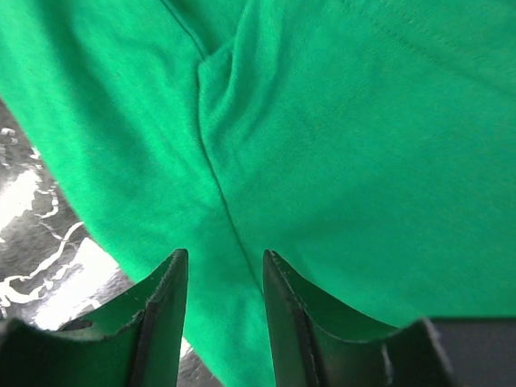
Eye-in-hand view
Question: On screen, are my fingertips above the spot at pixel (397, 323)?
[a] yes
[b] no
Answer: a

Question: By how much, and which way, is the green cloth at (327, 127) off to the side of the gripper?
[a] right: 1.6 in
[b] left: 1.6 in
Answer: a

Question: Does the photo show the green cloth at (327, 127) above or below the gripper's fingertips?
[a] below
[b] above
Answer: b

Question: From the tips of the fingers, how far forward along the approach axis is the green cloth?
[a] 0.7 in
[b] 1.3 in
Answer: b

